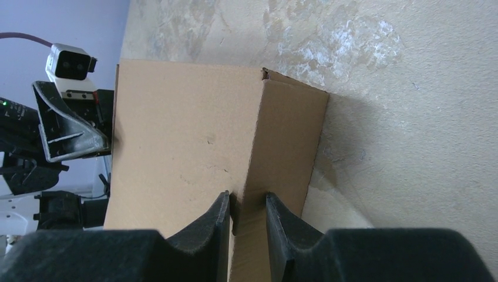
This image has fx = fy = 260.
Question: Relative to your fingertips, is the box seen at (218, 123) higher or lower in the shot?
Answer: higher

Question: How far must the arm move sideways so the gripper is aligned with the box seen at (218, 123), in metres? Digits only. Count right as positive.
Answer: -0.019

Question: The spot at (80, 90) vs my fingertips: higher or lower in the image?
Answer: higher

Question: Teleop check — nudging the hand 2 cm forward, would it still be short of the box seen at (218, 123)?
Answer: yes

